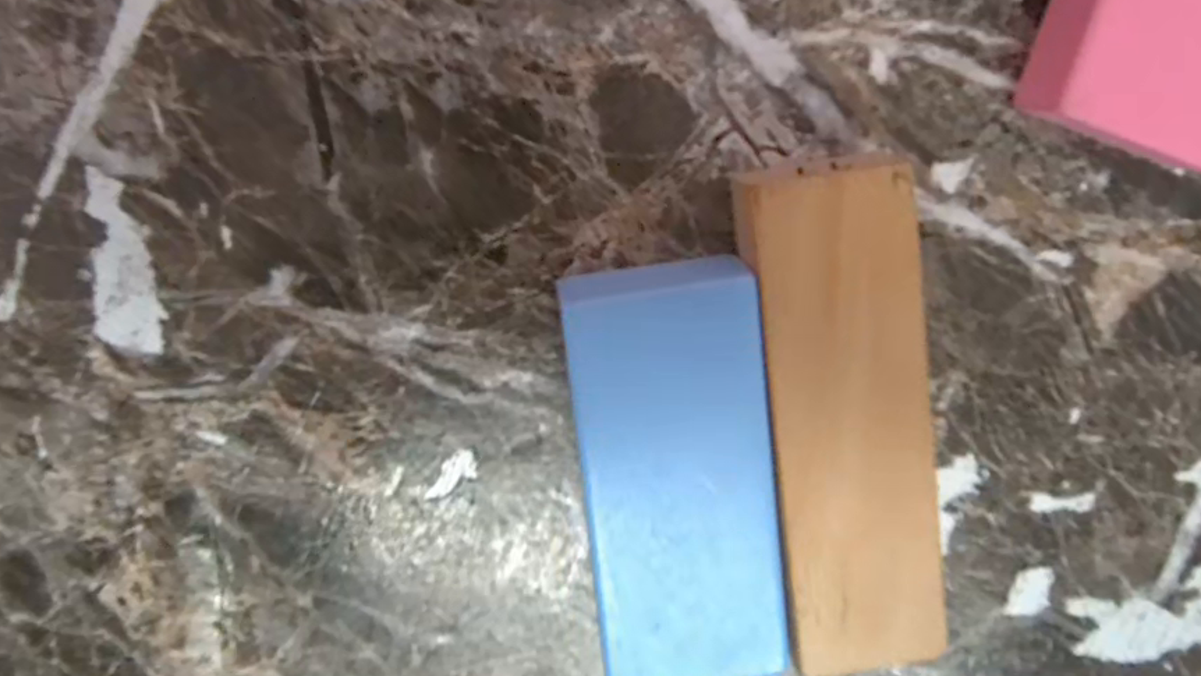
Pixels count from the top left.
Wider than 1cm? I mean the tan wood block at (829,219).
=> yes
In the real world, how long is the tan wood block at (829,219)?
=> about 7.6cm
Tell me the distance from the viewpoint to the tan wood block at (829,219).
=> about 13.5cm
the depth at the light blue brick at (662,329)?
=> about 13.6cm
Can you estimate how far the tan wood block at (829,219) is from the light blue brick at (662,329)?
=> about 2.8cm
